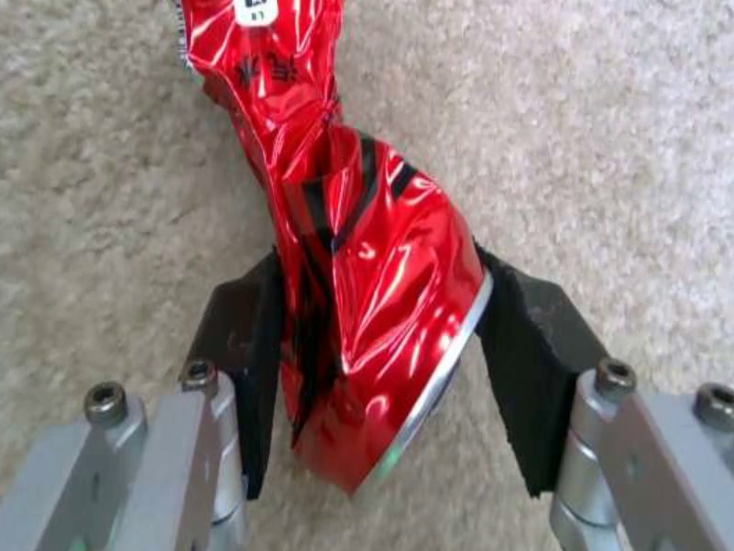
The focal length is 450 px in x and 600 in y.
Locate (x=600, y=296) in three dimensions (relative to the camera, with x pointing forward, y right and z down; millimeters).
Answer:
(143, 72, 5)

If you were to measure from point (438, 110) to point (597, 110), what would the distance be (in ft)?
0.18

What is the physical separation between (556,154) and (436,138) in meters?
0.04

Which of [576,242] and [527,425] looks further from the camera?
[576,242]

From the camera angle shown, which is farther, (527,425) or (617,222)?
(617,222)

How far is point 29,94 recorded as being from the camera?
127 mm

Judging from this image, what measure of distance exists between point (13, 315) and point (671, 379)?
0.19 meters

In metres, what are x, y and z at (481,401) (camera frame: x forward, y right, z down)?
(0.140, 0.035, 0.029)

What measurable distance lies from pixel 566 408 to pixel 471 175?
7.1 centimetres

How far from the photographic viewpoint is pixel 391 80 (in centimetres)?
14.9

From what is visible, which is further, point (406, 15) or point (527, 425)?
point (406, 15)

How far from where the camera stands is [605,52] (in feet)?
0.54

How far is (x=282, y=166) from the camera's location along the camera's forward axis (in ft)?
0.34

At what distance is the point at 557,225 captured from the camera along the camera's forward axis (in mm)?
146

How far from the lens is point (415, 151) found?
0.14 metres

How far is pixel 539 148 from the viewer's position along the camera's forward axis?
0.15 metres

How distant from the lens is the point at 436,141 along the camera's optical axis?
147 mm

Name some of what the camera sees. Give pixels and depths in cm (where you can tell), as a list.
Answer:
- carpet (636,118): 16.0 cm
- red wrapper (357,257)
